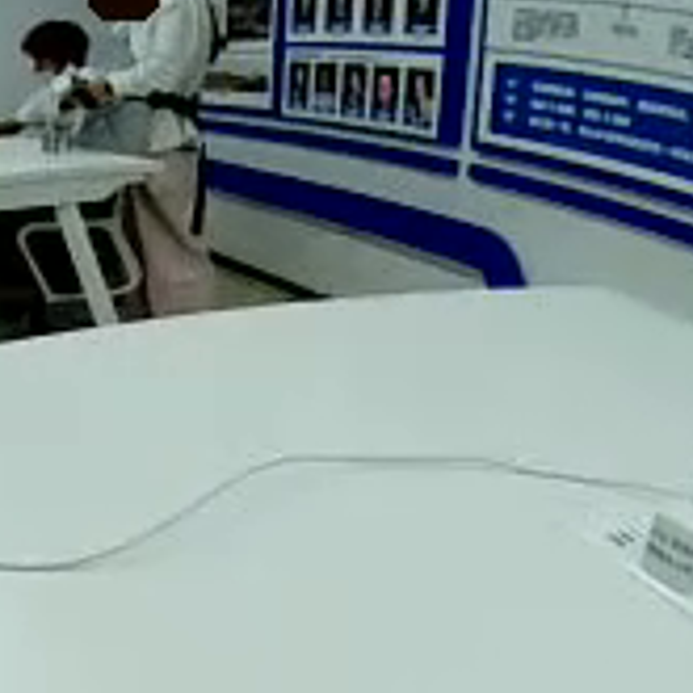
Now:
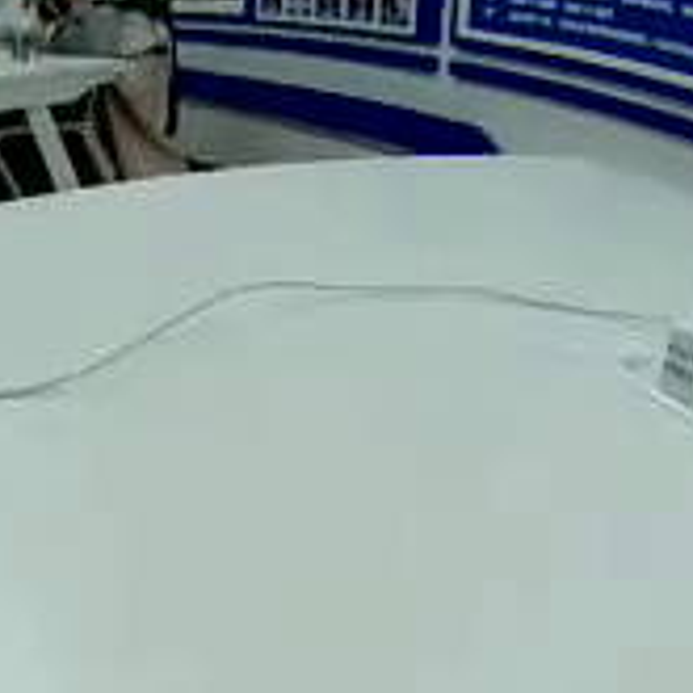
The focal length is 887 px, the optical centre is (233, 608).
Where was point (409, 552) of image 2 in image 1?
out of view
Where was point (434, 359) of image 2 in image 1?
[437, 540]
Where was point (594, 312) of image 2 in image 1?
[590, 481]
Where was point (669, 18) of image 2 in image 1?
[684, 127]
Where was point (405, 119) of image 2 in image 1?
[425, 221]
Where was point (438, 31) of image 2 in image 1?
[460, 134]
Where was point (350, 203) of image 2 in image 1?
[368, 354]
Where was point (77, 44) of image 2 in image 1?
[106, 139]
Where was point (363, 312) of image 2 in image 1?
[375, 487]
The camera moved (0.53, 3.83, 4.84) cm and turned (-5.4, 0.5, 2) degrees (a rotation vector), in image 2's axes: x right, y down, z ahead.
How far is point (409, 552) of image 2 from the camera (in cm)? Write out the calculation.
In image 1: out of view, so can't triangulate
Depth by eye ≈ 29.0 cm
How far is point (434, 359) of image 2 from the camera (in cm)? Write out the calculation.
In image 1: (437, 540)
Lens distortion: too large to triangulate
Depth by eye ≈ 41.5 cm
